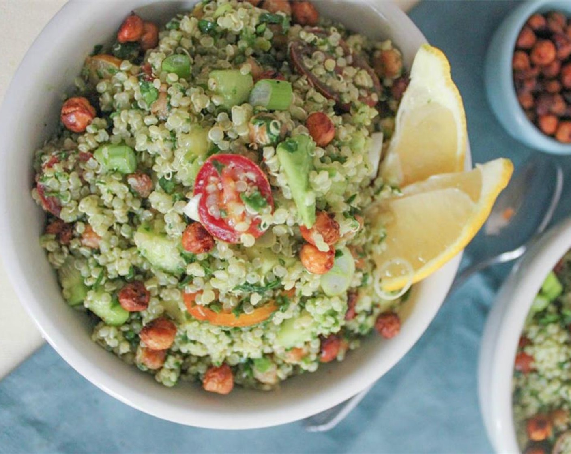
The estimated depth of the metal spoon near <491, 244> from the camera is 504 mm.
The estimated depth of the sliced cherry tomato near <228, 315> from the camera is 379 mm.
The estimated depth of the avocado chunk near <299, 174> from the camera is 347 mm.
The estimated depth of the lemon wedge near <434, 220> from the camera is 413 mm.
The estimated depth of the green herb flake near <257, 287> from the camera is 370 mm.
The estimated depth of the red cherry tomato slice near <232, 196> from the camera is 349 mm.
